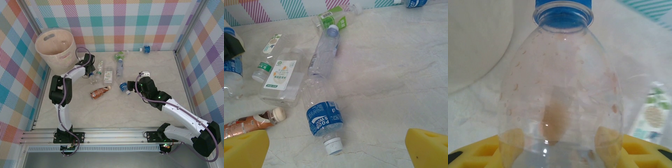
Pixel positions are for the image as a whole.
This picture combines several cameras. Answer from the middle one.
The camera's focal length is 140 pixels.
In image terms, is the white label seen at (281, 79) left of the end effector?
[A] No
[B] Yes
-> B
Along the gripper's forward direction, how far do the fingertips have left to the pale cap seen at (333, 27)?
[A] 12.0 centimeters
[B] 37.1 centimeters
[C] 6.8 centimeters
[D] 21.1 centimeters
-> B
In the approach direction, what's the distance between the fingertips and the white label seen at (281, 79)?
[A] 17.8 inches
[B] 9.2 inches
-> B
